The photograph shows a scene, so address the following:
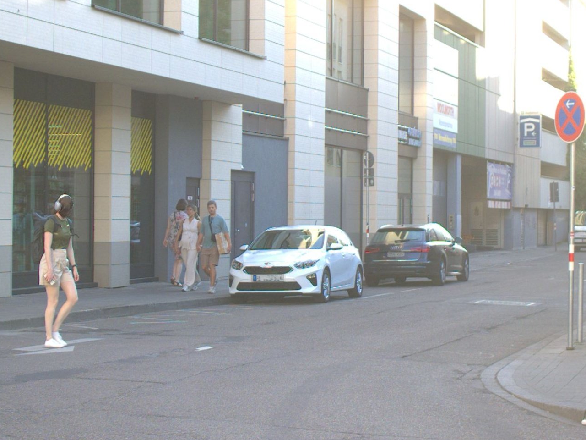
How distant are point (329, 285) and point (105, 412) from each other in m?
16.2

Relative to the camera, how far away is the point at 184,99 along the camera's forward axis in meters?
32.3

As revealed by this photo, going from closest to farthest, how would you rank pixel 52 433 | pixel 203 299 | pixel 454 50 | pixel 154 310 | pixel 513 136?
pixel 52 433
pixel 154 310
pixel 203 299
pixel 454 50
pixel 513 136

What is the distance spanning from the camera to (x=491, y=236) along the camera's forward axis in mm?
73017

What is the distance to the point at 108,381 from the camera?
570 inches

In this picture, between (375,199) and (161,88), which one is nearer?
(161,88)

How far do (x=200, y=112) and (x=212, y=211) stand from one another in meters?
3.57

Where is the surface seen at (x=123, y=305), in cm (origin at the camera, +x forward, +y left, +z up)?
(2444, 264, -132)

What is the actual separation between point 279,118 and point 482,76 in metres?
25.2

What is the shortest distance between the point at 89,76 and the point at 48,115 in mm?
1207

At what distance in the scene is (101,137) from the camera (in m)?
29.4

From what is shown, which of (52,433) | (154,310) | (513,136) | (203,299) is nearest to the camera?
(52,433)

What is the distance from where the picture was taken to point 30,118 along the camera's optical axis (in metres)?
26.2

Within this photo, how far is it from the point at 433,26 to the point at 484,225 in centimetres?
2061

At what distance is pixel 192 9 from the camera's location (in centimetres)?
2901

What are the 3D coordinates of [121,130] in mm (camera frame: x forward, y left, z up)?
(29471, 3228, 1675)

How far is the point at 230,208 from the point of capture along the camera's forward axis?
2999 centimetres

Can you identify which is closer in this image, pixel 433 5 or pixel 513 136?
pixel 433 5

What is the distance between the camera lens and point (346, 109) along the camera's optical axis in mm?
43749

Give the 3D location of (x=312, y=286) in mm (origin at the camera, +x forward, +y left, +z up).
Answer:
(28045, -357, -1177)

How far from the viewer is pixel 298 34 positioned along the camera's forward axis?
3983 cm

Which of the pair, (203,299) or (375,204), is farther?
(375,204)

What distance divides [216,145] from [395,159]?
48.5 feet
